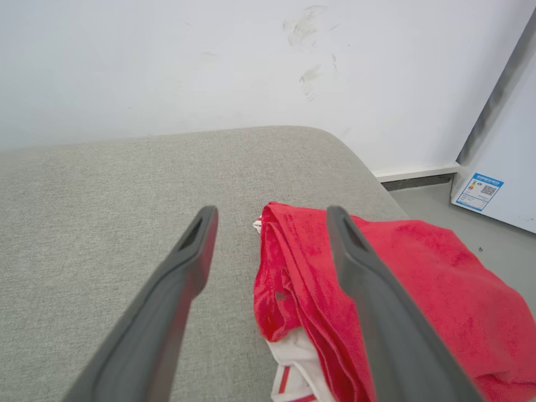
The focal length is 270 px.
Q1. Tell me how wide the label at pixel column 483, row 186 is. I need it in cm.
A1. Roughly 8.2 cm.

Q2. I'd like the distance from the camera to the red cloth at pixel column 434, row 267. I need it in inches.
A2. Approximately 7.7 in.

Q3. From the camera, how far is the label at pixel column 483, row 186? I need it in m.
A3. Looks like 0.779 m.

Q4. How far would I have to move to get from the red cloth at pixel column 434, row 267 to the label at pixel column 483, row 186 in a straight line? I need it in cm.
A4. About 78.0 cm apart.

